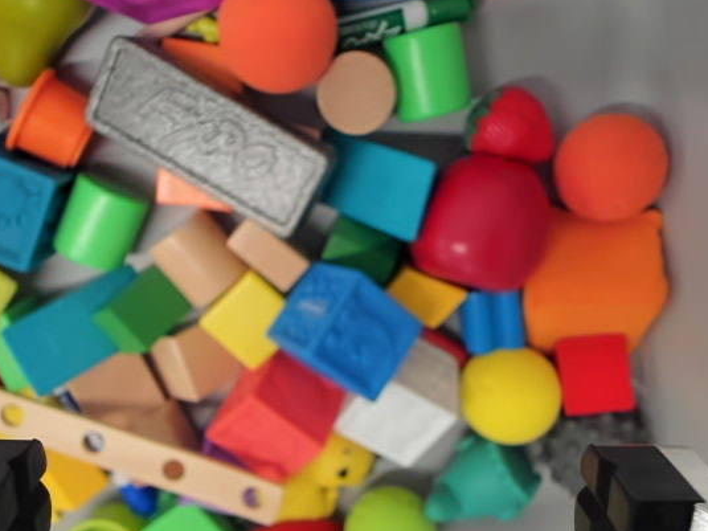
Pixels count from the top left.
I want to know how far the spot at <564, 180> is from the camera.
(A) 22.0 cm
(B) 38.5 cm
B

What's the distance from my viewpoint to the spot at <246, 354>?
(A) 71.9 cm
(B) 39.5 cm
B

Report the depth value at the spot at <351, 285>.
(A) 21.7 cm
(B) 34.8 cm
B

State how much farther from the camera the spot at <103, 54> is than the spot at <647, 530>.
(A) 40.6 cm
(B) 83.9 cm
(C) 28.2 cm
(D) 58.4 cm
C

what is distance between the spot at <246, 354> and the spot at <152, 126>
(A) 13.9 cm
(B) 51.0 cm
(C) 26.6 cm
A

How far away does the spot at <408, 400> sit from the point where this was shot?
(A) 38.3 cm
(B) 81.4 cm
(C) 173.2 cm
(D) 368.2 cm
A

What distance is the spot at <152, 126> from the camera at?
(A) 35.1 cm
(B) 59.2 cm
A

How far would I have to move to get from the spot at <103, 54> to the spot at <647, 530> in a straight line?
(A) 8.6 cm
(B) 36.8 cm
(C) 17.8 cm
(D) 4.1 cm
B

